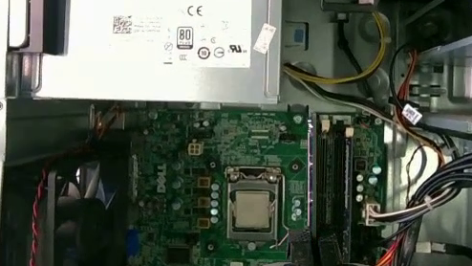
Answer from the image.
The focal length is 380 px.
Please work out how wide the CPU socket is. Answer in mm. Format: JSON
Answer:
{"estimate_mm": 44}
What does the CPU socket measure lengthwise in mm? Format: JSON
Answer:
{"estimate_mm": 65}
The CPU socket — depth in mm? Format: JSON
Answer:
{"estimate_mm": 336}
